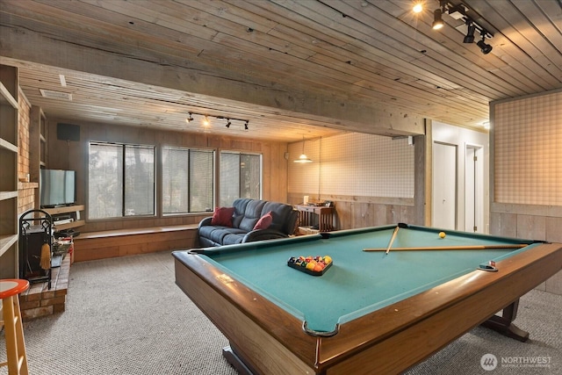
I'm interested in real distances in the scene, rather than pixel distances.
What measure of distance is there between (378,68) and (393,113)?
1.61 meters

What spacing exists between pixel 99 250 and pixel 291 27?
4.74m

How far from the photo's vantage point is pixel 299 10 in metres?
1.76

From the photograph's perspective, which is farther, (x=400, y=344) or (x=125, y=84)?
(x=125, y=84)

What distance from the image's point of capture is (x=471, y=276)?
57.5 inches

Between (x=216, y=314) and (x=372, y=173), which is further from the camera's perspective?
(x=372, y=173)

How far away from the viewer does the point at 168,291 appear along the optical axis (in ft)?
11.2

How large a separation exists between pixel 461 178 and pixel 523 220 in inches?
77.4

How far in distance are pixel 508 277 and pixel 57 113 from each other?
5.98 metres

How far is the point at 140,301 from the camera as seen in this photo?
10.2 feet

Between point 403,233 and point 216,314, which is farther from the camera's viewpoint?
point 403,233

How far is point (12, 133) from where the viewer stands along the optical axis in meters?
2.47

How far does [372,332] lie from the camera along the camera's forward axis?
913 mm

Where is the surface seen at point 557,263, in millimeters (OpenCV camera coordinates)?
(2084, 570, 2145)

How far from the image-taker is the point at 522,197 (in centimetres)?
358

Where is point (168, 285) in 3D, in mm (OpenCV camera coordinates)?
(-1424, 1241, 3586)

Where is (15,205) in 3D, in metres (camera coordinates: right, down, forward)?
(-2.36, 0.16, 2.52)

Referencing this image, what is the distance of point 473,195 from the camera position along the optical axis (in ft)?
19.2

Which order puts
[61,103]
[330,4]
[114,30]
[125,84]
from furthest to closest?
[61,103] → [125,84] → [114,30] → [330,4]

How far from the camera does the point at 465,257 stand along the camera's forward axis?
203 centimetres

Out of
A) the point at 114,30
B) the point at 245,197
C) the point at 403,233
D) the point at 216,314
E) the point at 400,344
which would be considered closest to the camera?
the point at 400,344

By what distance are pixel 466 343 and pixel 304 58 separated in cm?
271

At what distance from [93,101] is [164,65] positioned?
6.57 feet
